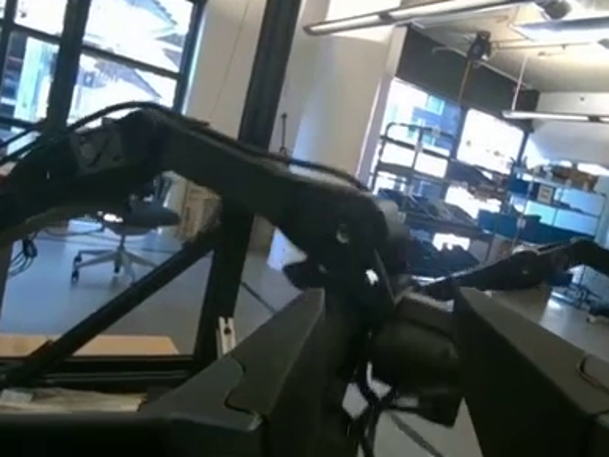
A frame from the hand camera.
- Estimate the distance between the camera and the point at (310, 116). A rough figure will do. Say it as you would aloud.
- four hundred eighty-three centimetres
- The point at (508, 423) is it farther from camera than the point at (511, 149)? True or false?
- false
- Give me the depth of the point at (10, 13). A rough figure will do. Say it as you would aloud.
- three hundred seventy-seven centimetres
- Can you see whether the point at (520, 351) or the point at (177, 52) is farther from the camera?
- the point at (177, 52)
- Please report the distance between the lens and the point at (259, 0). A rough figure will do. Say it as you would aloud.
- four hundred sixty-four centimetres
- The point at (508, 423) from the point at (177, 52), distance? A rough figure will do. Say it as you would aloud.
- four hundred eighty-five centimetres
